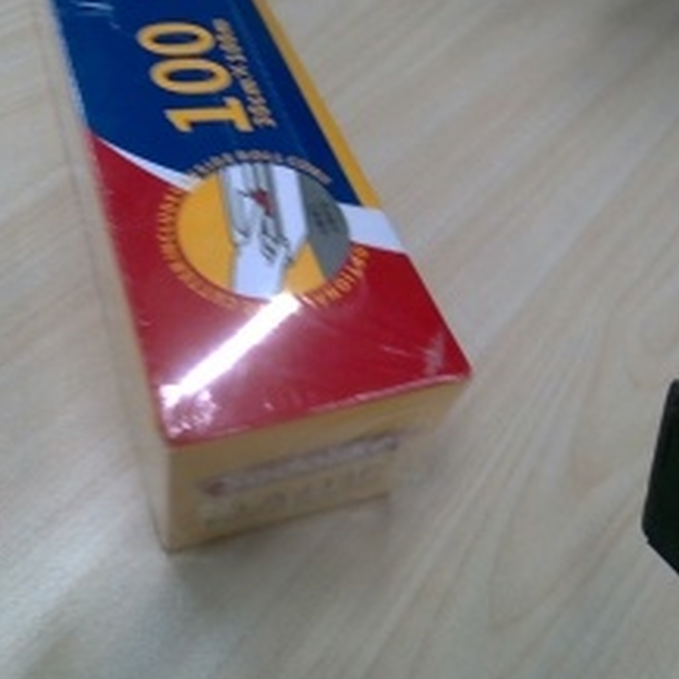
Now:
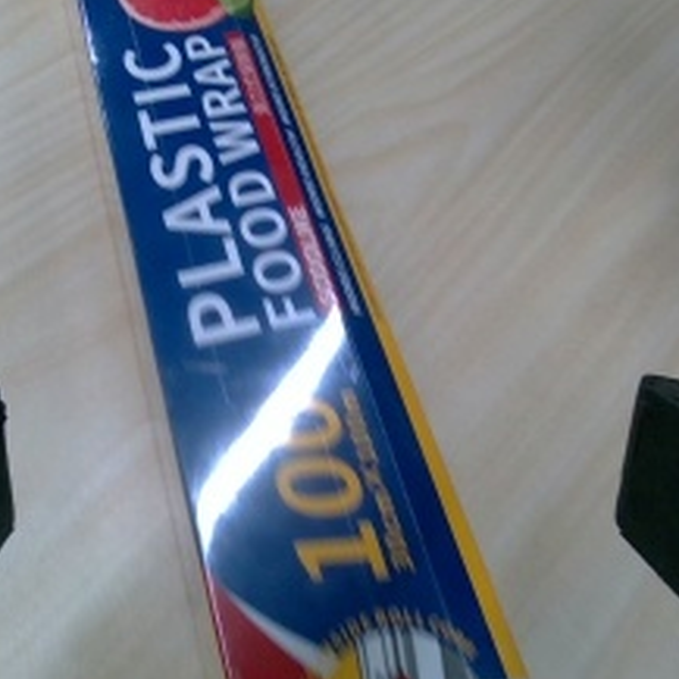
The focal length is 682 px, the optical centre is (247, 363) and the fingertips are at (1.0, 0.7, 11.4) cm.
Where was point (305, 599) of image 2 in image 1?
[171, 142]
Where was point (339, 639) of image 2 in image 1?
[203, 169]
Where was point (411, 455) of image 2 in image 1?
[278, 66]
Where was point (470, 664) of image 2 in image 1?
[325, 187]
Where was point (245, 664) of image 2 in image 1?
[116, 178]
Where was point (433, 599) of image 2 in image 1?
[293, 147]
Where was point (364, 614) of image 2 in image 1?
[227, 154]
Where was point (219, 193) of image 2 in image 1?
out of view
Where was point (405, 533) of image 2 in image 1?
[268, 104]
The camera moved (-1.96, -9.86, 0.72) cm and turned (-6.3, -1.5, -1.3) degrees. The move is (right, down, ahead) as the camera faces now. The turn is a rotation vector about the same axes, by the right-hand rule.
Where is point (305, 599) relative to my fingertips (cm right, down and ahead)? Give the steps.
Match in image 1: (171, 142)
Lens distortion: small
Without the rotation = (171, 142) rotated by (6.3, 1.5, 1.3) degrees = (192, 55)
Shift in y = 55 - 599 = -544 px
Pixels from centre = 55 - 363 = -308 px
Depth = (focal length * move down - pixels from centre * move ahead) / shift = (682 * (-9.86) - (-308) * 0.72) / (-544) = (-6724.52 - (-221.76)) / (-544) = -6502.76 / (-544) = 12.0 cm
Right of the camera = (x - centre x) * depth / focal length = (305 - 247) * 12.0 / 682 = 1.0 cm
Down from the camera = (y - centre y) * depth / focal length = (599 - 363) * 12.0 / 682 = 4.2 cm
From the fingertips = (right, down, depth) - fingertips = (1.0, 4.2, 12.0) - (1.0, 0.7, 11.4) = (0.0, 3.5, 0.6) cm
Between the fingers? no
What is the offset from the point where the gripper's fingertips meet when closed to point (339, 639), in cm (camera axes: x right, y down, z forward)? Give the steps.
Match in image 1: (203, 169)
Lens distortion: small
Without the rotation = (203, 169) rotated by (6.3, 1.5, 1.3) degrees = (225, 84)
Shift in y = 84 - 639 = -555 px
Pixels from centre = 84 - 363 = -279 px
Depth = (focal length * move down - pixels from centre * move ahead) / shift = (682 * (-9.86) - (-279) * 0.72) / (-555) = (-6724.52 - (-200.88)) / (-555) = -6523.64 / (-555) = 11.8 cm
Right of the camera = (x - centre x) * depth / focal length = (339 - 247) * 11.8 / 682 = 1.6 cm
Down from the camera = (y - centre y) * depth / focal length = (639 - 363) * 11.8 / 682 = 4.8 cm
From the fingertips = (right, down, depth) - fingertips = (1.6, 4.8, 11.8) - (1.0, 0.7, 11.4) = (0.6, 4.1, 0.4) cm
Between the fingers? no
